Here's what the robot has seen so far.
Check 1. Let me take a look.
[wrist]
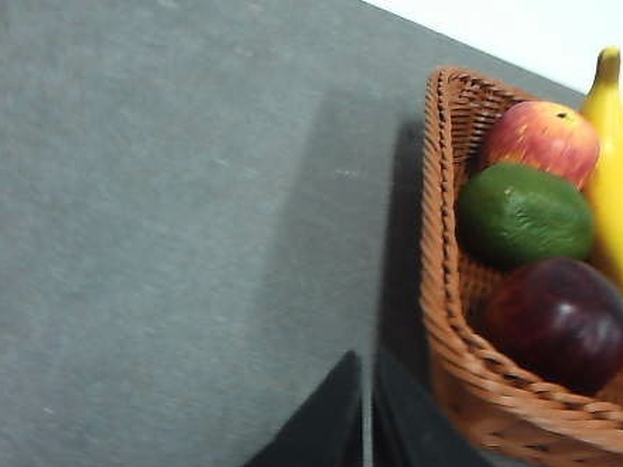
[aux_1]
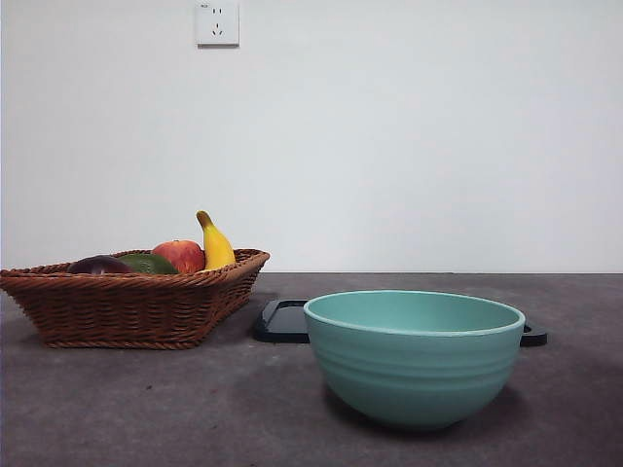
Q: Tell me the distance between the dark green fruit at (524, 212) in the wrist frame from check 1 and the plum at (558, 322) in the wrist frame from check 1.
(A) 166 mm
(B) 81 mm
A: B
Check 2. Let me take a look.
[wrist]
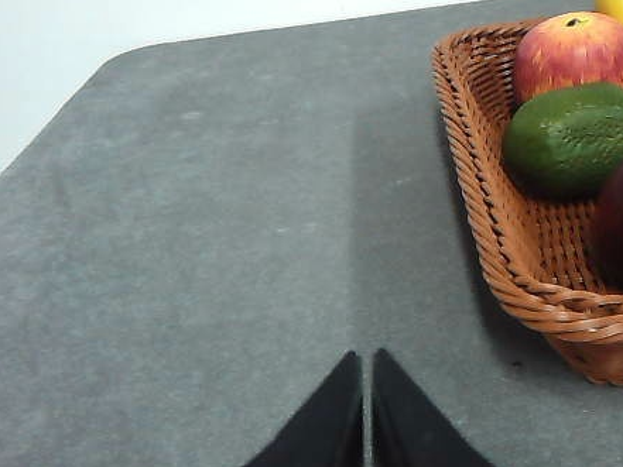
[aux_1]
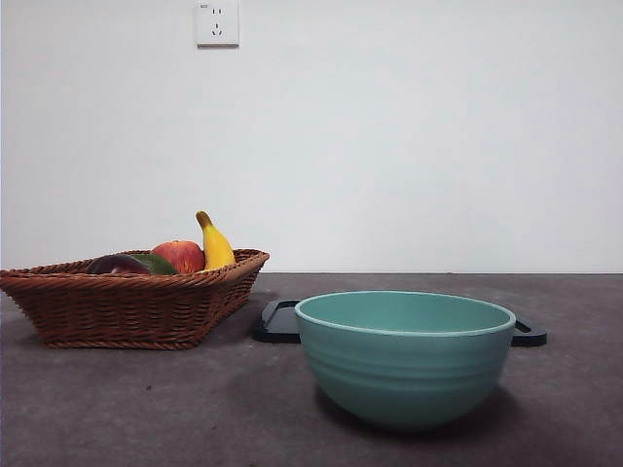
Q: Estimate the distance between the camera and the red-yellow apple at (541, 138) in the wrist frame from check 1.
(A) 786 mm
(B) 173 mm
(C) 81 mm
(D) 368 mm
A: D
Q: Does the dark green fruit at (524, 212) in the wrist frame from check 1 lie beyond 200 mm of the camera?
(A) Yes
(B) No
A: A
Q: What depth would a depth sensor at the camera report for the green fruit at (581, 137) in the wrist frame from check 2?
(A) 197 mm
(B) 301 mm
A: B
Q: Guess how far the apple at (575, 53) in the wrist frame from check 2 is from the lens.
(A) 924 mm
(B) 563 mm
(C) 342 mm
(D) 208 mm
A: C
